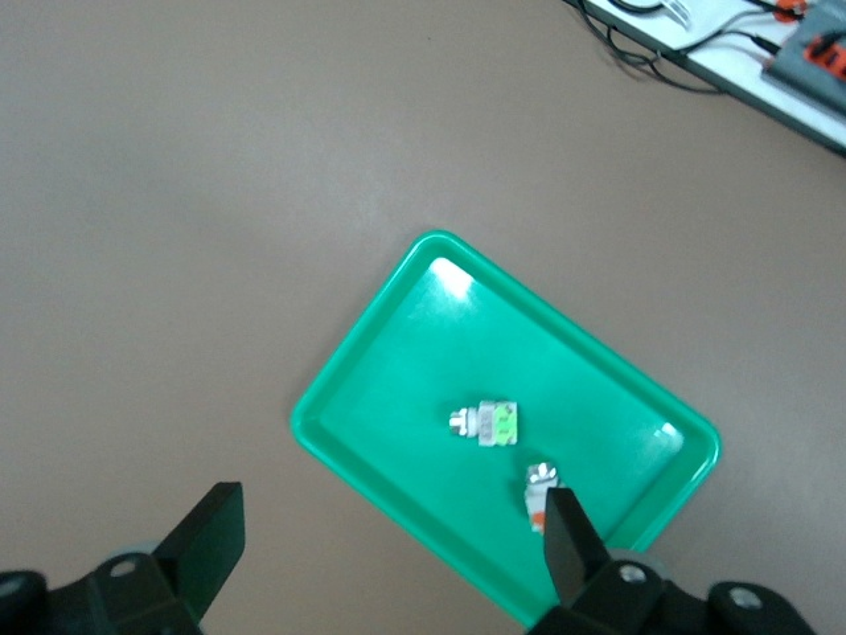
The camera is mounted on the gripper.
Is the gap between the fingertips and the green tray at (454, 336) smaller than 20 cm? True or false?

false

